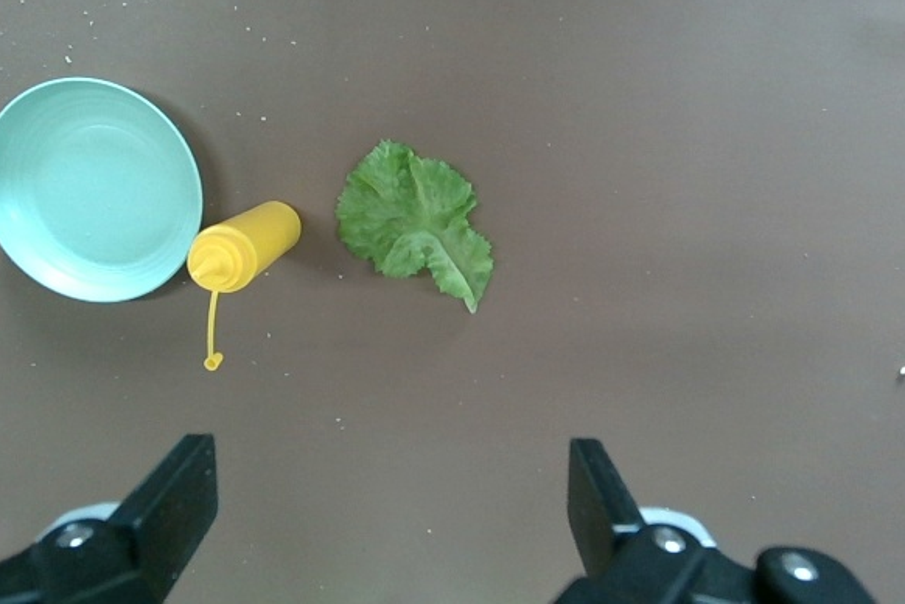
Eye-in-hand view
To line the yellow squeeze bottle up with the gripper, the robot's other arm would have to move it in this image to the right.
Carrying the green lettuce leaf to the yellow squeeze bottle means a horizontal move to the left in the frame.
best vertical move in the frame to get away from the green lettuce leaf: down
